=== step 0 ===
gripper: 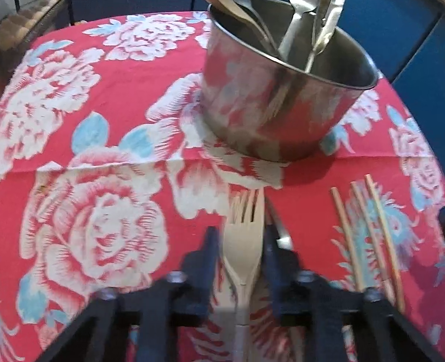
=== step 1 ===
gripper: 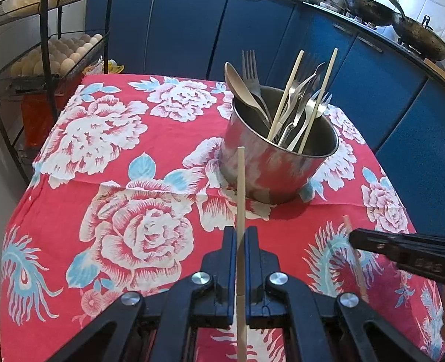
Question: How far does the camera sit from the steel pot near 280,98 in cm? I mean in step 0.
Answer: 11.1

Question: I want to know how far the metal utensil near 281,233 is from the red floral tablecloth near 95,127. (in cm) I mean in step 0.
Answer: 15.1

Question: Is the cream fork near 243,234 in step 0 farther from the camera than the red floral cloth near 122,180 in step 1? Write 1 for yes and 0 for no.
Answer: 0

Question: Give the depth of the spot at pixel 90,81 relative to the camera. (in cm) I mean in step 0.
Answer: 17.4

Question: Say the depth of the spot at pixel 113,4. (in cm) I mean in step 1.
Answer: 79.0

